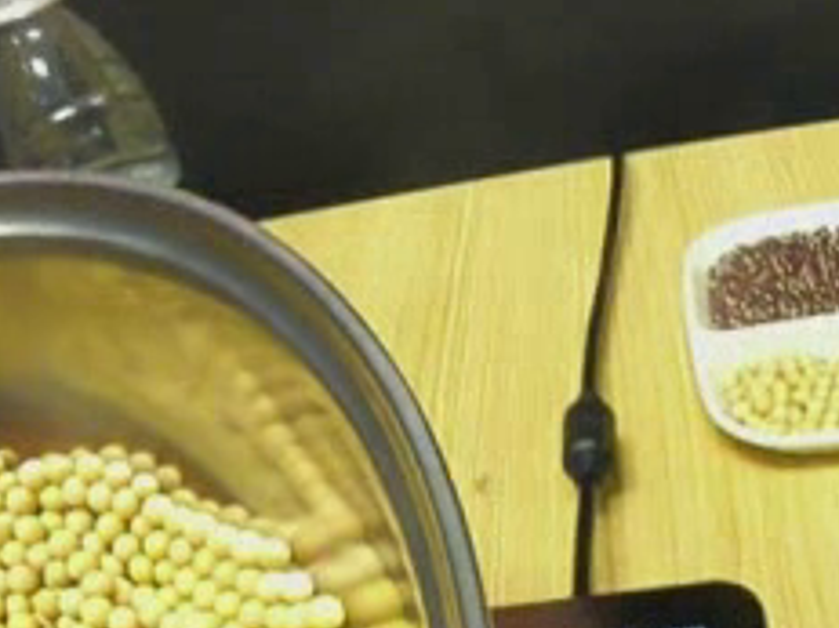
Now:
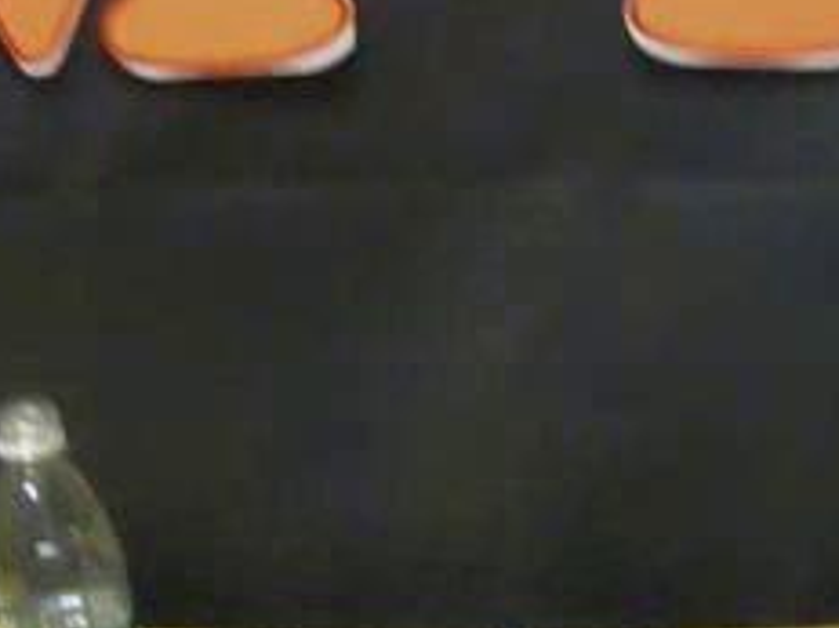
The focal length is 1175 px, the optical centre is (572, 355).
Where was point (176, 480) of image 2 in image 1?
[216, 52]
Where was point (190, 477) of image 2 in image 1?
[232, 45]
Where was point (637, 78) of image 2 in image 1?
out of view
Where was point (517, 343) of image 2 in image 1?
out of view
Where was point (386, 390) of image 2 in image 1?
out of view
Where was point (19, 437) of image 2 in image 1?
out of view
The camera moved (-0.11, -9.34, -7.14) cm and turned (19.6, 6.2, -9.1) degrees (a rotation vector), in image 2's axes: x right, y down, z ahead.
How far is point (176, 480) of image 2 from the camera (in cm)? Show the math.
Same point in image 1: (216, 52)
Lens distortion: too large to triangulate
Depth by eye ~ 75.4 cm
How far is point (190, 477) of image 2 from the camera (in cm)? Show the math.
Same point in image 1: (232, 45)
Lens distortion: too large to triangulate
Depth by eye ~ 75.4 cm
